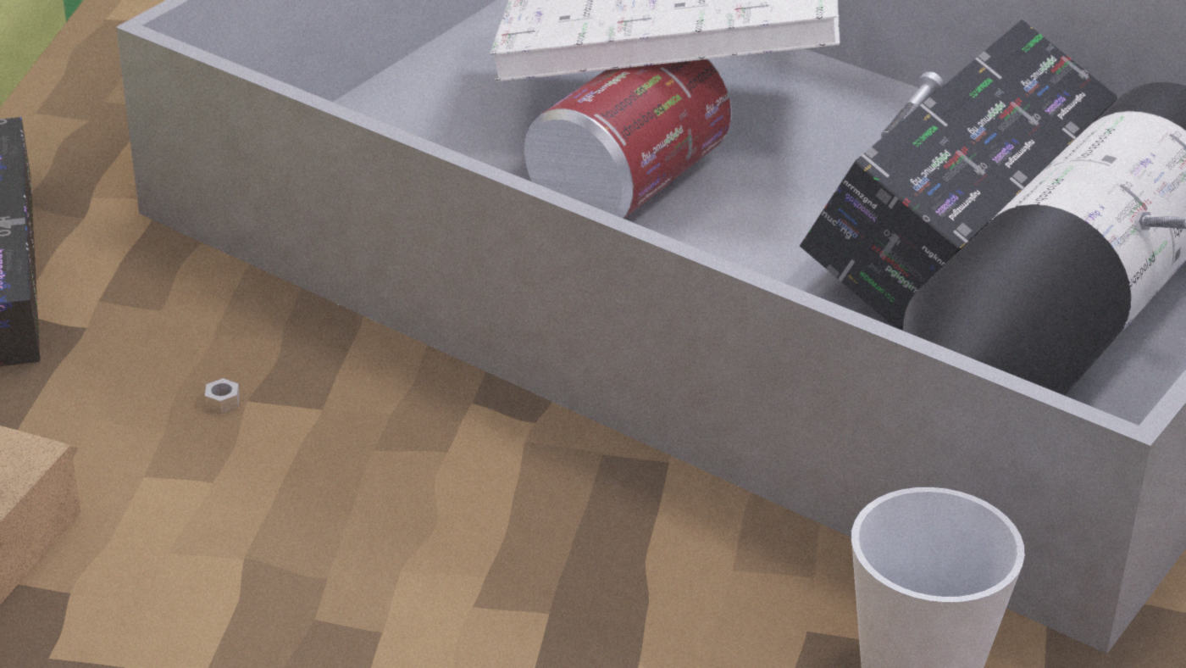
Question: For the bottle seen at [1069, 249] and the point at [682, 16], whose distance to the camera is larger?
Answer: The point at [682, 16].

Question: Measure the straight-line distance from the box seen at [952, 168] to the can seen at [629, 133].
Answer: 178mm.

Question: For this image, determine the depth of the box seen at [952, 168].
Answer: 1182mm.

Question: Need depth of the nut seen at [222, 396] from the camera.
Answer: 1133mm.

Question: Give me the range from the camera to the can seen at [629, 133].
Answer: 1233mm.

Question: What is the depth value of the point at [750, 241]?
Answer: 1264mm.

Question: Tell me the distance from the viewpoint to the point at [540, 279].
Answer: 1109mm.

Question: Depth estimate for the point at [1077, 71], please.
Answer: 1273mm.

